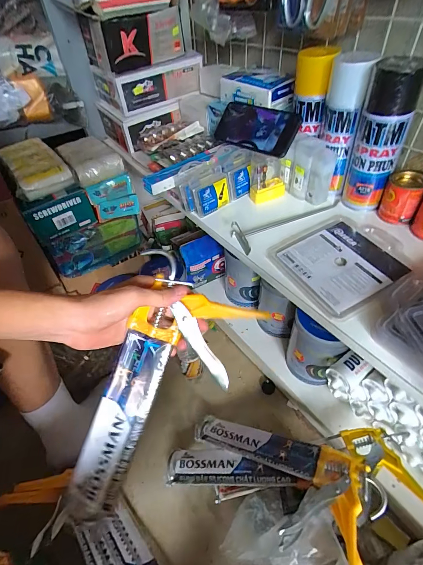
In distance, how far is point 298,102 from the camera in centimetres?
49.7

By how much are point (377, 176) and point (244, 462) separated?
527 mm

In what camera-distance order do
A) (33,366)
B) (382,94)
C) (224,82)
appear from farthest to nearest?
(224,82) → (33,366) → (382,94)

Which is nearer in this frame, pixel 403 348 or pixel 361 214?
pixel 403 348

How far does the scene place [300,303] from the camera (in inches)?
16.02

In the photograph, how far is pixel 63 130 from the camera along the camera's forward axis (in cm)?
77.0

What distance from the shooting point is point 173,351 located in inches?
13.97

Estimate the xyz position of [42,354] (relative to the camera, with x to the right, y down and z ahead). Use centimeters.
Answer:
(-27.0, 11.5, 47.4)

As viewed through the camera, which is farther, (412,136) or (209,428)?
(209,428)

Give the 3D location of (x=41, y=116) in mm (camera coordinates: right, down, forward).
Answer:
(-411, -401, 718)

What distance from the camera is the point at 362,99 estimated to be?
0.43 metres

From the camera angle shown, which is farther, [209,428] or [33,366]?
[209,428]

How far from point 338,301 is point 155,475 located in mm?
486

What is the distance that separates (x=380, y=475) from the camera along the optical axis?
0.51 m

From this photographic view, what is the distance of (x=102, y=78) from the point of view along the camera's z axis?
67.5 centimetres

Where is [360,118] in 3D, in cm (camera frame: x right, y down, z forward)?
(22.3, -24.5, 44.3)

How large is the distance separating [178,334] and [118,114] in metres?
0.58

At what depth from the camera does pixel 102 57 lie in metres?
0.65

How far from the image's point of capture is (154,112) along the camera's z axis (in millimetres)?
707

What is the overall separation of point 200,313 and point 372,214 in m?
0.37

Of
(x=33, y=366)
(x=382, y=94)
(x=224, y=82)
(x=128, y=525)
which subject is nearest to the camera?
(x=382, y=94)

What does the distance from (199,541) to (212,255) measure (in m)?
0.57

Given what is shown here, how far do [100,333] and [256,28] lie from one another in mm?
677
